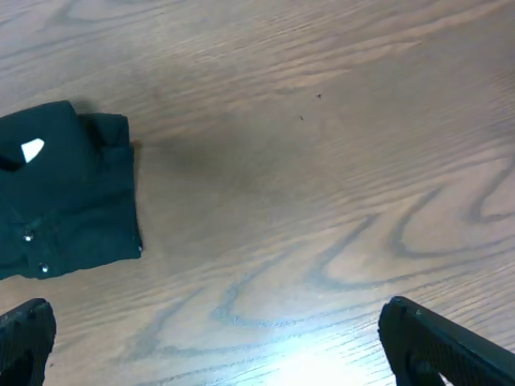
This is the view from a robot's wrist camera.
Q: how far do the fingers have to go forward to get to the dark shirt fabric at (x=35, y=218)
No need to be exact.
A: 246 millimeters along the approach axis.
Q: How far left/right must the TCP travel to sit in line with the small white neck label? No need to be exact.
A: Should be 222 millimeters left.
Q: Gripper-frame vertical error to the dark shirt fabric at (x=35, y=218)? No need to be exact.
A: It's 113 millimeters down in the gripper's frame.
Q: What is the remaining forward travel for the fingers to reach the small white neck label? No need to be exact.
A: 327 millimeters more.
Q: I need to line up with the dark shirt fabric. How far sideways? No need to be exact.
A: It comes to 193 millimeters left.
